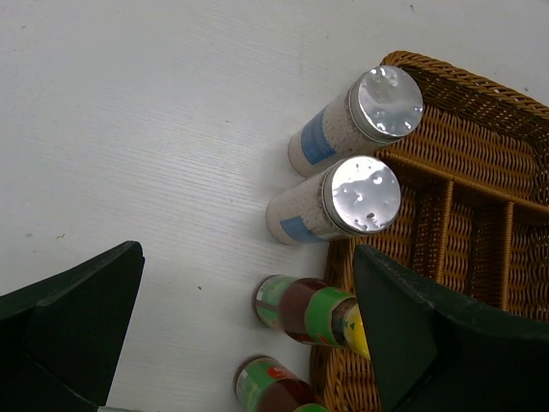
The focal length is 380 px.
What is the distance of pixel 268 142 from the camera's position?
0.41m

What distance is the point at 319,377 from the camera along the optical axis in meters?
0.36

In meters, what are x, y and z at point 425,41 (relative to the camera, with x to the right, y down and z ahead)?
(0.198, -0.216, 0.504)

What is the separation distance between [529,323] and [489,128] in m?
0.50

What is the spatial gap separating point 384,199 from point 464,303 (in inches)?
7.48

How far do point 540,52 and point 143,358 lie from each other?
2.202 feet

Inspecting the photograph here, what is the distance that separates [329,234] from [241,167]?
144mm

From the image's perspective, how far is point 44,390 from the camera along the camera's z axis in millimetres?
83

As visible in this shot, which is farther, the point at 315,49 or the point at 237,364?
the point at 315,49

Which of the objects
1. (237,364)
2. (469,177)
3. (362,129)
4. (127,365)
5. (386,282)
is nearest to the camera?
(386,282)

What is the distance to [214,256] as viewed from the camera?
0.38 metres

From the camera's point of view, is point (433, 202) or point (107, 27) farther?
point (433, 202)

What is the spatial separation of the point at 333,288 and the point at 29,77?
1.104 feet

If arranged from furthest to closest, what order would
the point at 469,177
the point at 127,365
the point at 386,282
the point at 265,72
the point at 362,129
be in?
the point at 469,177 > the point at 265,72 > the point at 127,365 > the point at 362,129 > the point at 386,282

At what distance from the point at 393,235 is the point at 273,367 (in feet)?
0.66

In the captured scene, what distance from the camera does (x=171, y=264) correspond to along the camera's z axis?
0.36 meters

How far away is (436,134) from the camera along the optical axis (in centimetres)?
47.7

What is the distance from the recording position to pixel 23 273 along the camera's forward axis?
0.32 m

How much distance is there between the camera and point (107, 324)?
11.6 centimetres

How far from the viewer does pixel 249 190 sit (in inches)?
15.68

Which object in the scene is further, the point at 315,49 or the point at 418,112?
the point at 315,49

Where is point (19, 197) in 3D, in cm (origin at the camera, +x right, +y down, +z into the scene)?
(-23.0, -0.8, 33.0)

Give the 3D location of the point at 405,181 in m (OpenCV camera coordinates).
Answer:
(0.148, -0.027, 0.434)
